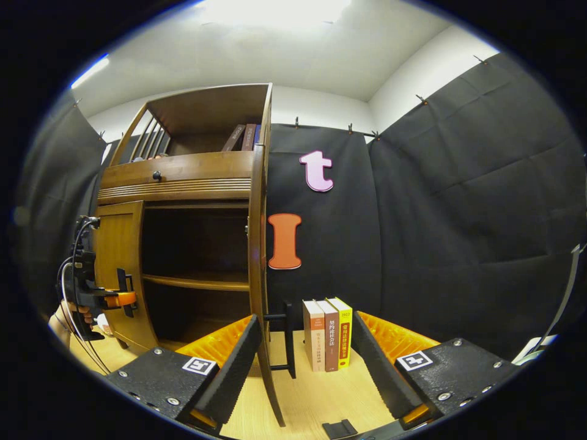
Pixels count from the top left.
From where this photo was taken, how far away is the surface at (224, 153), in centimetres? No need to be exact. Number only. 51
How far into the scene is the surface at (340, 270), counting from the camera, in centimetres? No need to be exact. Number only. 106
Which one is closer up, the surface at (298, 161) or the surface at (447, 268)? surface at (447, 268)
